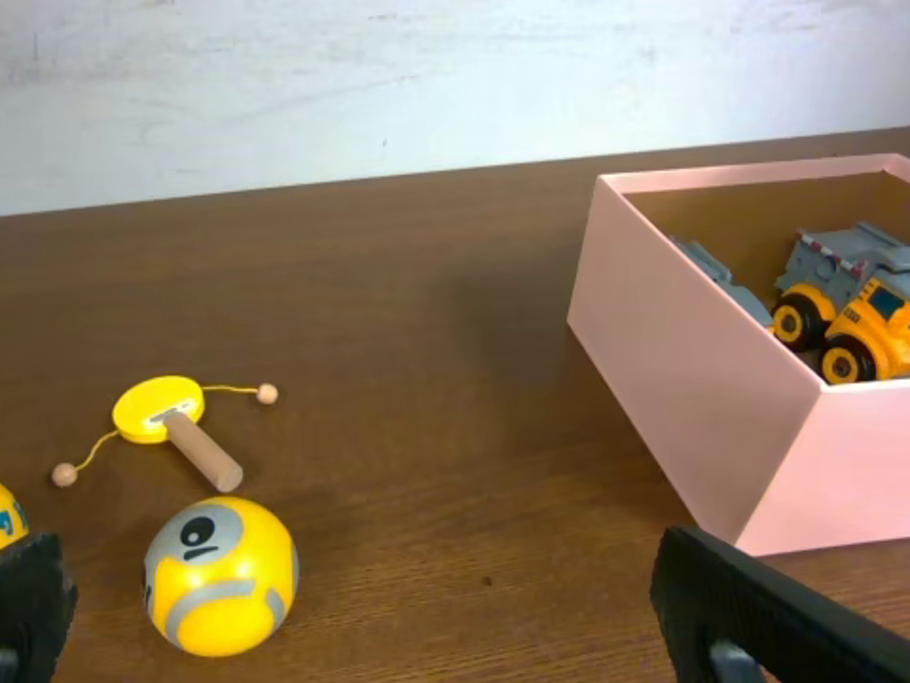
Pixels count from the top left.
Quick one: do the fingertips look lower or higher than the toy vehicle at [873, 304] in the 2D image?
Lower.
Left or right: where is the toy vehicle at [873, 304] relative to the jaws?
Right.
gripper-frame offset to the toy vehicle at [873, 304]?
Right 26.9 cm / down 5.2 cm / forward 23.1 cm.
